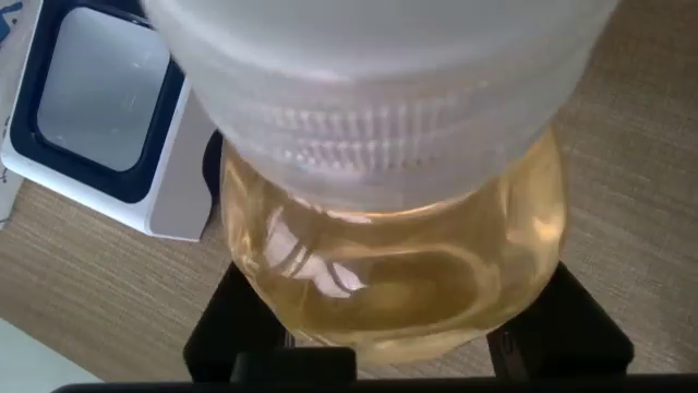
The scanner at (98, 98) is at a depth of 6.4 in.
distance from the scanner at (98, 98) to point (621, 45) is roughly 10.4 in
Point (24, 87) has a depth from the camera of 6.4 in.
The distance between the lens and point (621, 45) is 7.3 in.
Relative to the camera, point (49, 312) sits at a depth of 8.7 in.
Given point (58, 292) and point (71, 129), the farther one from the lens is point (58, 292).
